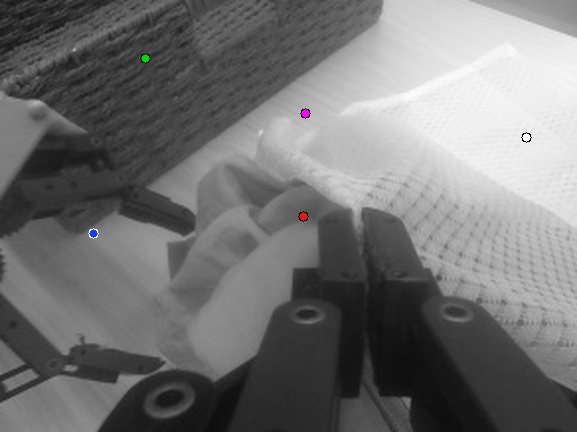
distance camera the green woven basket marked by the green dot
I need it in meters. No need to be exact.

0.29 m

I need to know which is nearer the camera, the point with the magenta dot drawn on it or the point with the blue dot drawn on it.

the point with the blue dot drawn on it

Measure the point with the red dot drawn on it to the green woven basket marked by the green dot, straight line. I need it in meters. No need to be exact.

0.20 m

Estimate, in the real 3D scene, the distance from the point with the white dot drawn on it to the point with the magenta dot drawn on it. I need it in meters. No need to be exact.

0.19 m

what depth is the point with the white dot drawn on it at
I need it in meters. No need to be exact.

0.34 m

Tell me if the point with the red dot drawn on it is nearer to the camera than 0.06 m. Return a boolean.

false

